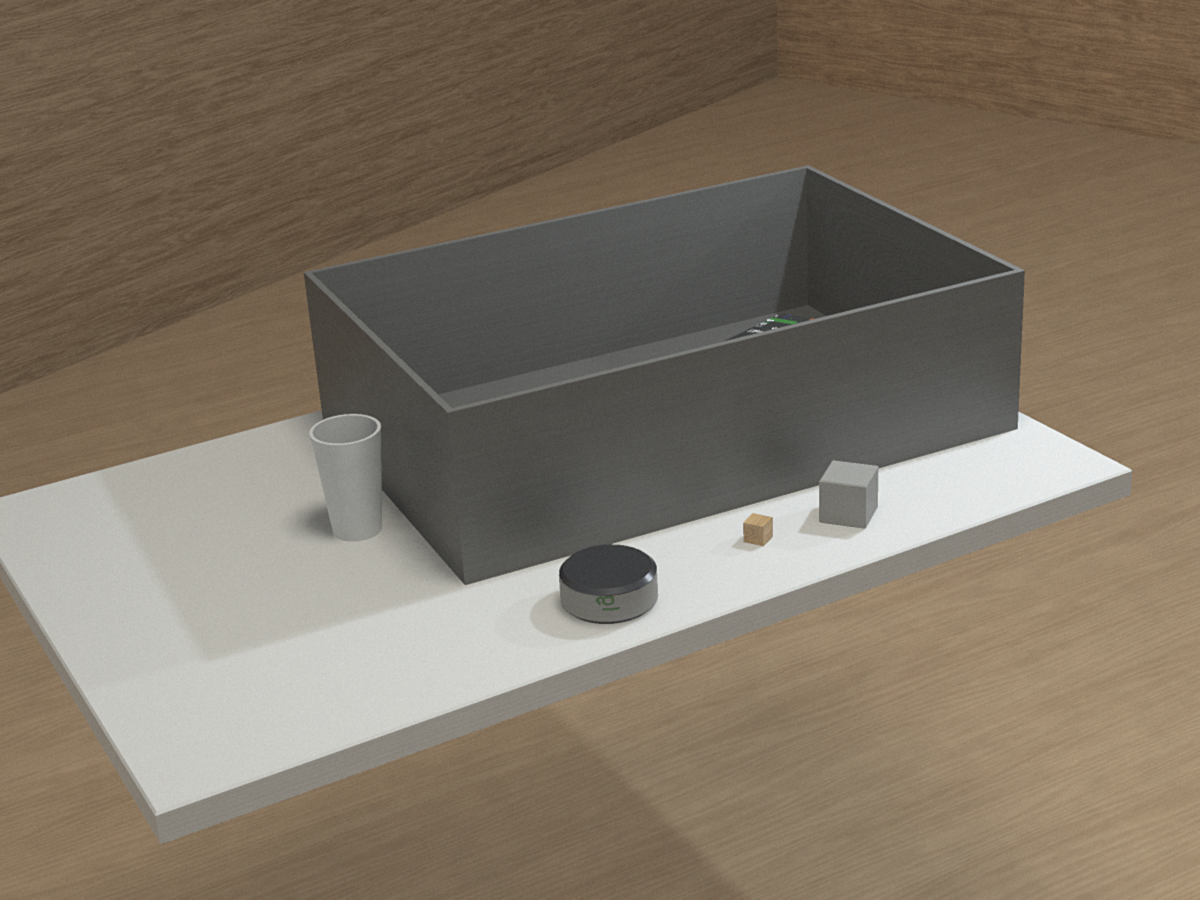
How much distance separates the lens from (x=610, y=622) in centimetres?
163.9

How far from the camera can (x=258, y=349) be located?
438.6 cm

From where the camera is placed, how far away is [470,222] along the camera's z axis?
16.699ft

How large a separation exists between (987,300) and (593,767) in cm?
124.0

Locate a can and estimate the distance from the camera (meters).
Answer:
[608,584], 1.634 meters

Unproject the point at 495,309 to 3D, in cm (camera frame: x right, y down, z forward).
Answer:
(-11.2, -15.1, 207.6)

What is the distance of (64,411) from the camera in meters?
4.135

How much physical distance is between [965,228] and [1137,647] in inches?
77.65

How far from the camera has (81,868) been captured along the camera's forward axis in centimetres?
271.2

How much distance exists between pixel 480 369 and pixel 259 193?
2.709 m

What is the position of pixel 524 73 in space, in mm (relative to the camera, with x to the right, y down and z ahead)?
(-206, -1030, 5273)

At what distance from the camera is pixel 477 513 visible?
1.693 metres

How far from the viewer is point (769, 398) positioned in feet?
5.857

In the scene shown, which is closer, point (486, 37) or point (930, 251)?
point (930, 251)

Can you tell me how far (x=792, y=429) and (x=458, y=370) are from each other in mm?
436

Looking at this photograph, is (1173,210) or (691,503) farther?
(1173,210)

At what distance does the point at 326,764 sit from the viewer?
1498 mm

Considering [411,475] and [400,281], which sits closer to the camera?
[411,475]

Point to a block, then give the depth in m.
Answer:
[758, 529], 1.744 m
